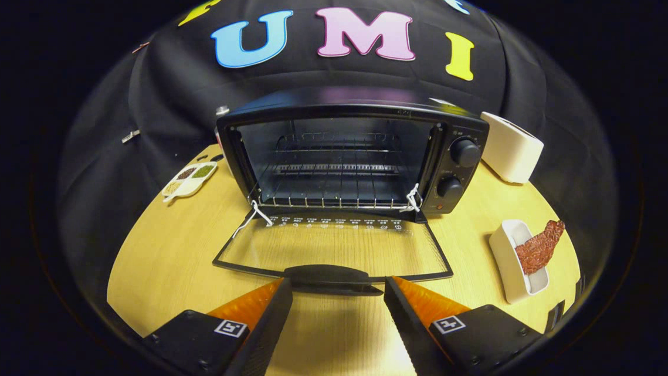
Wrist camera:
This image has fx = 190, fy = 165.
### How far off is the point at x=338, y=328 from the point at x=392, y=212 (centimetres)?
20.0 cm

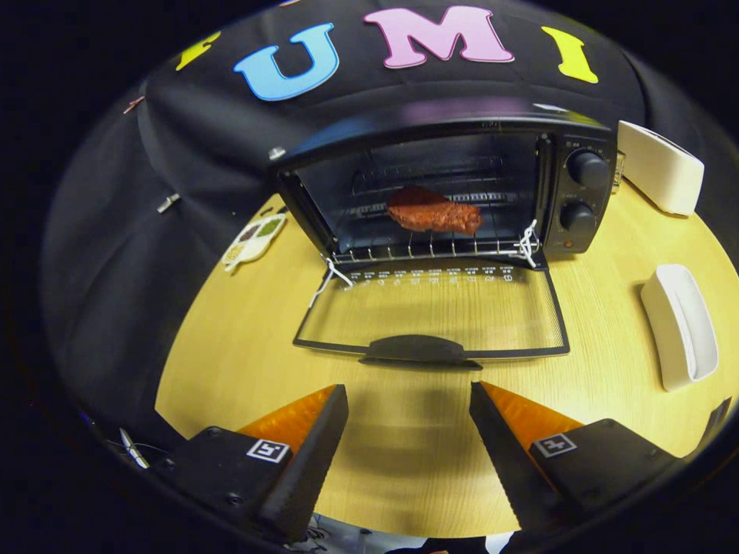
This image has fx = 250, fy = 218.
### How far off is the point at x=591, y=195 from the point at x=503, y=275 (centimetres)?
14.6 cm

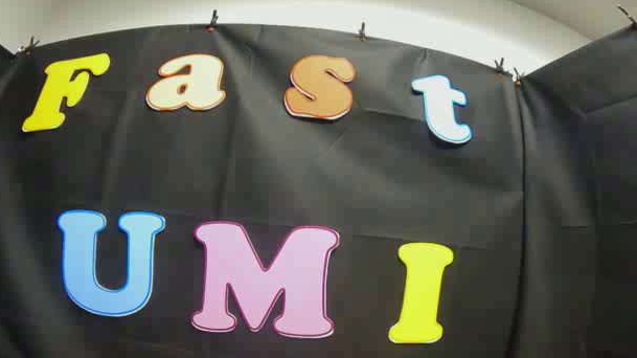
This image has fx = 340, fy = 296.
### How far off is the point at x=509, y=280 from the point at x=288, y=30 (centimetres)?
110.4 cm

